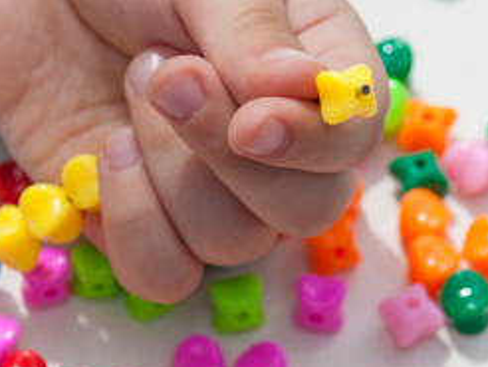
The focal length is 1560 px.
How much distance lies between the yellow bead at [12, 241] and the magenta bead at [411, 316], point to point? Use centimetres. 6.5cm.
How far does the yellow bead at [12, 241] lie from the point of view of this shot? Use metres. 0.246m.
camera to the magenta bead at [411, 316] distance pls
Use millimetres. 252mm.
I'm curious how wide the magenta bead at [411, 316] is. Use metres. 0.010m.
